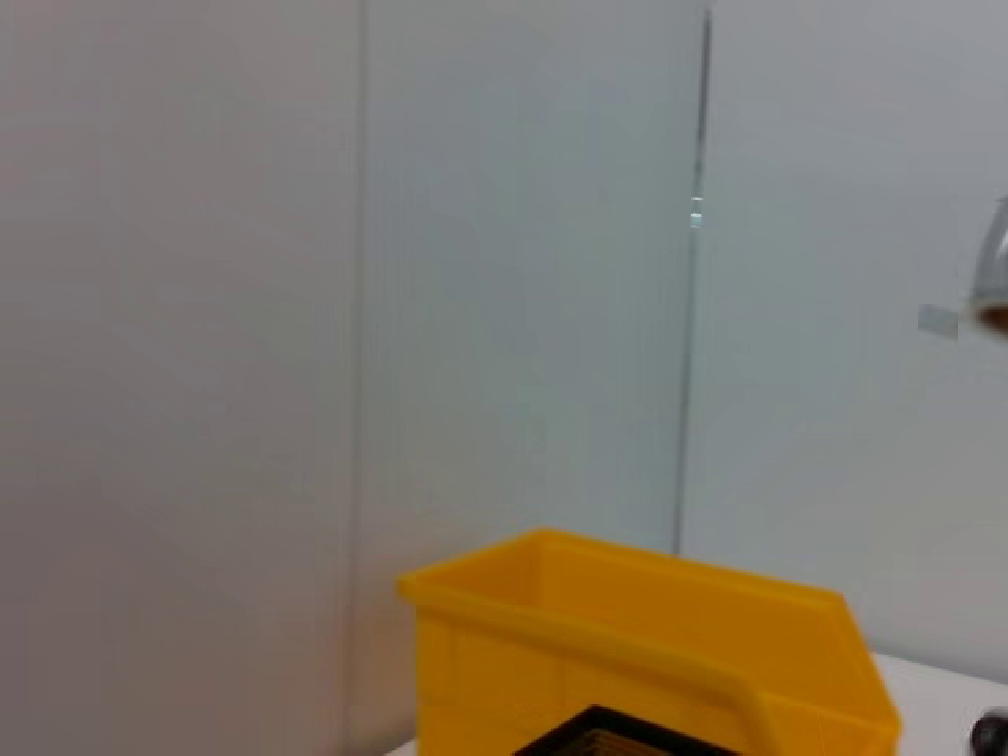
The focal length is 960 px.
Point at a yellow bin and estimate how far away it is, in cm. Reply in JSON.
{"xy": [547, 626], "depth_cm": 43.4}
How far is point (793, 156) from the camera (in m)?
0.773
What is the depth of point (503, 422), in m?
0.630
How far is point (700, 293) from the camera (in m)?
0.824
